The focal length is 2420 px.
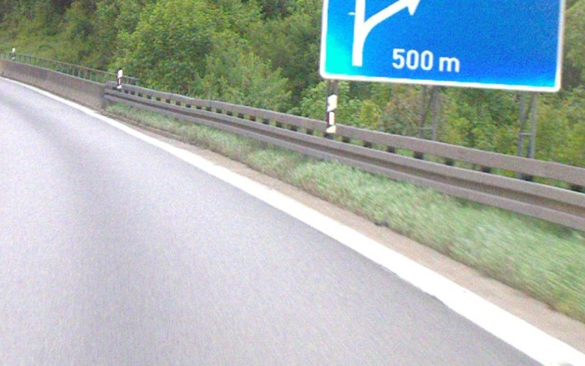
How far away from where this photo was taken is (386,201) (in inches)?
1106

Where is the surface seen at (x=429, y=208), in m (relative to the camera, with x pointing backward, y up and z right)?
(-24.97, -0.26, 1.40)

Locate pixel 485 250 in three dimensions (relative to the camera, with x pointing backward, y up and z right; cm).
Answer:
(-2099, -57, 165)

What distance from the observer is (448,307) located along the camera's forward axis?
16671 mm

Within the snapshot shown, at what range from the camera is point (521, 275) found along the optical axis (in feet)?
63.2

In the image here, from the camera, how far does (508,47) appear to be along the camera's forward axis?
148ft

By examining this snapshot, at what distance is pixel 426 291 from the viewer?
17898mm

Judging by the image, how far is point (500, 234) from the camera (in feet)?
68.5

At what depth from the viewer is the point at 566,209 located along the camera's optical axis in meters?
21.4

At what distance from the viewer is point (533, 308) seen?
55.1 feet

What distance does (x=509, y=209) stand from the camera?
24126 millimetres
